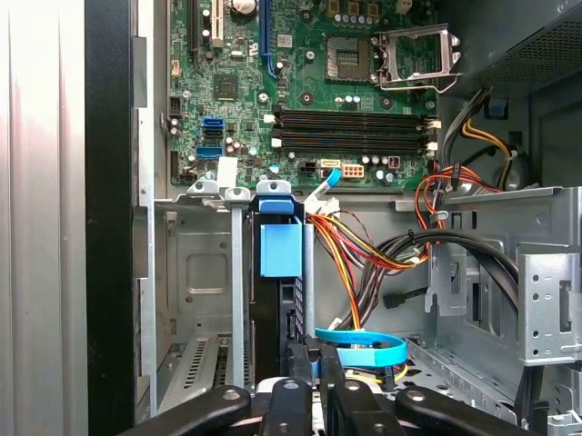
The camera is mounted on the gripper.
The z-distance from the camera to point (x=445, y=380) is 26.6 cm.
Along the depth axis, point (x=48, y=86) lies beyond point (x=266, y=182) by 13.7 cm.
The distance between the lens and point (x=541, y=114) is 35.1 cm.
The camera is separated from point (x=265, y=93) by 31.9 cm.
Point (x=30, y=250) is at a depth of 31.1 cm.
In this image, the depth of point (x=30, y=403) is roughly 31.1 cm.
